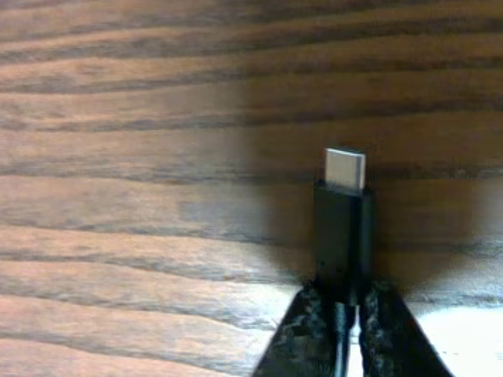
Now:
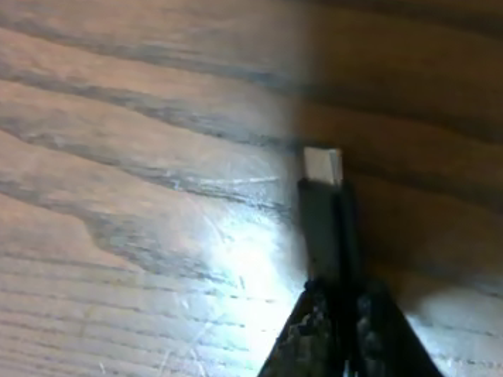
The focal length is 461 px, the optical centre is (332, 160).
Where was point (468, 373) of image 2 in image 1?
out of view
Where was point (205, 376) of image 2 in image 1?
out of view
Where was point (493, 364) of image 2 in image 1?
out of view
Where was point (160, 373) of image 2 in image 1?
out of view
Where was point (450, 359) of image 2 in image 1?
out of view
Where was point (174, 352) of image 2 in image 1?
out of view
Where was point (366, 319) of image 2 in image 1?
on the gripper
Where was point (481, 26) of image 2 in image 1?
out of view
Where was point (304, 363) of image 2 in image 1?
on the gripper
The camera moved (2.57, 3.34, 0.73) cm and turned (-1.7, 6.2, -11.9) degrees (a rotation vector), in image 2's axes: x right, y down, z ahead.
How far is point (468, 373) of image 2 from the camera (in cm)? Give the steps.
Match in image 1: out of view, so can't triangulate
Estimated depth ≈ 9.7 cm
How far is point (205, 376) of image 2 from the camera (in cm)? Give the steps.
Match in image 1: out of view, so can't triangulate
Estimated depth ≈ 10.8 cm
